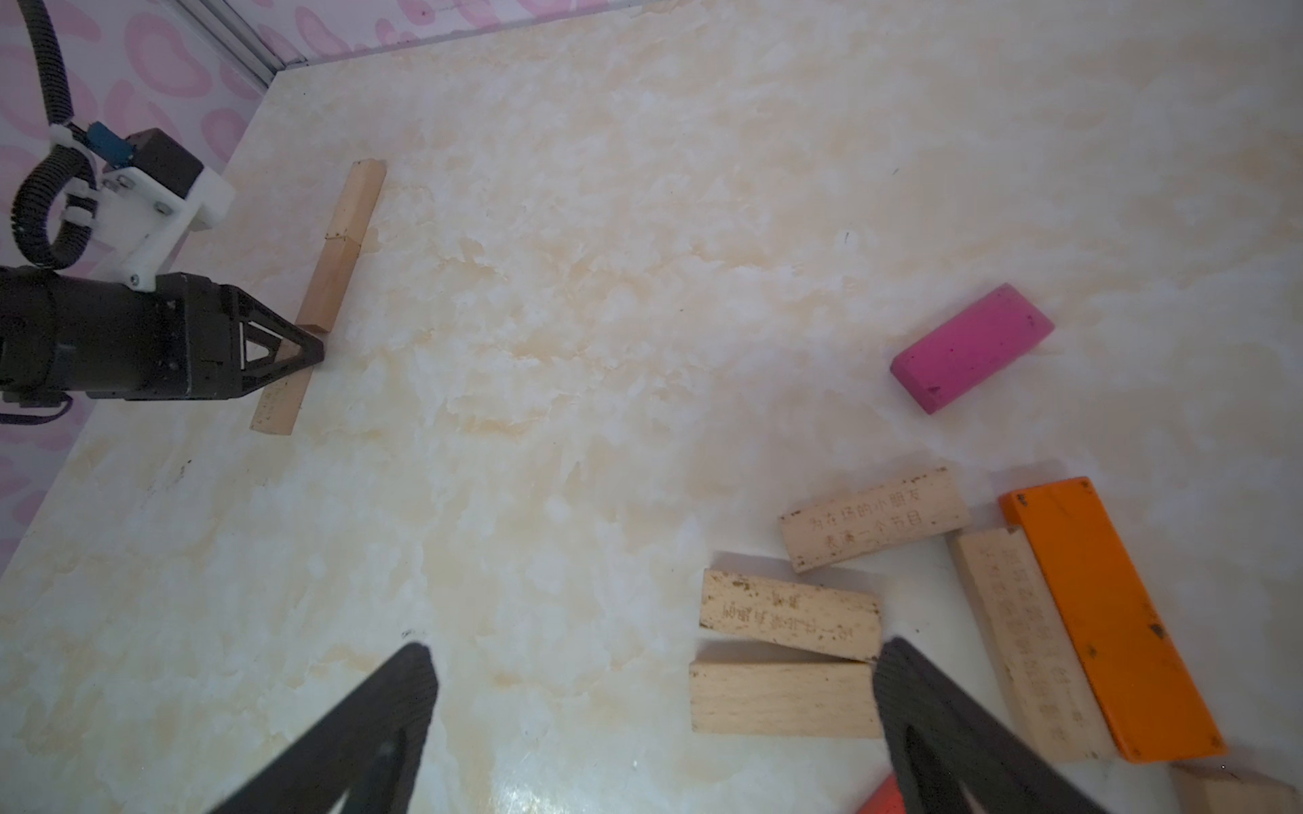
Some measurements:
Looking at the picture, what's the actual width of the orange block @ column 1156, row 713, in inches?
Probably around 1.2 in.
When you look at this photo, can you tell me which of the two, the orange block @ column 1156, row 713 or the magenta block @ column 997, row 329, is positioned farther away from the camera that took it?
The magenta block.
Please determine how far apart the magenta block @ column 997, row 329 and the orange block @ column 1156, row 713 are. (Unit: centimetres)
~14.2 cm
